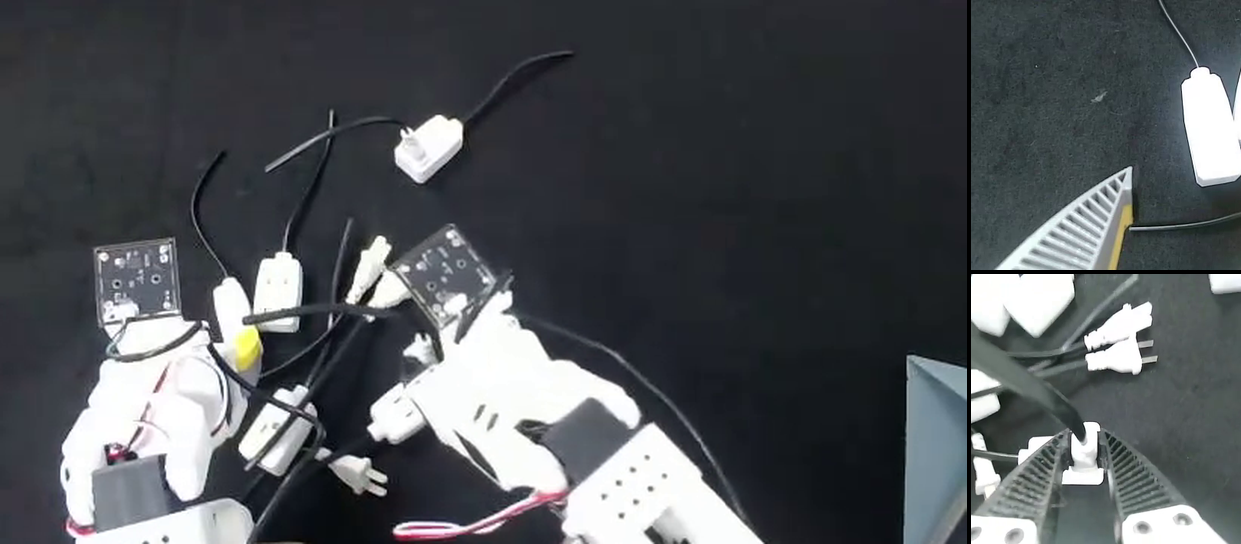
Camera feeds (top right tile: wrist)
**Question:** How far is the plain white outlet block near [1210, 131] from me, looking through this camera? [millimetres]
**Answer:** Approx. 150mm.

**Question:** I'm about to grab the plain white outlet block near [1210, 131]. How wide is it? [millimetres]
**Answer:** Approx. 21mm.

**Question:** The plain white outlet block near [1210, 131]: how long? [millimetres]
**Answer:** Approx. 54mm.

